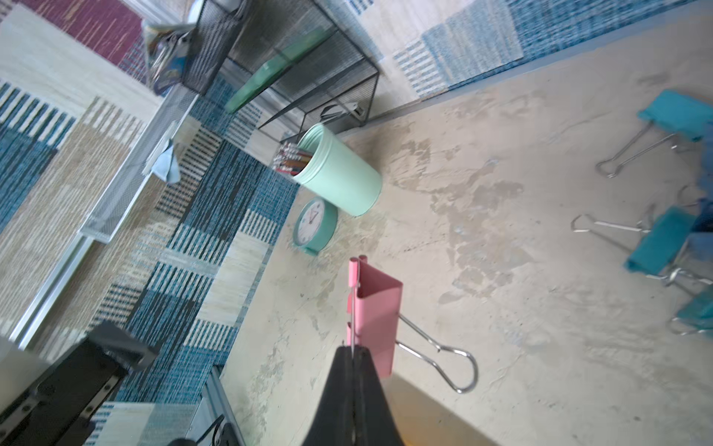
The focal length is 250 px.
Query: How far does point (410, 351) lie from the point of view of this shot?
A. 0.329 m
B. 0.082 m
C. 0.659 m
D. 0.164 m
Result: A
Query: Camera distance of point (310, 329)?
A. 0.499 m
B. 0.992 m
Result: A
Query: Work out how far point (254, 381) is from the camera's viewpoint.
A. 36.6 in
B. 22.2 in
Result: B
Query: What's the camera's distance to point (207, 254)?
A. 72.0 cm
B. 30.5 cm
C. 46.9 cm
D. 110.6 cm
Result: A
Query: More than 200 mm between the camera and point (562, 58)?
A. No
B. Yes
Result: B
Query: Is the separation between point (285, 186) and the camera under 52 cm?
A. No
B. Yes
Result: A
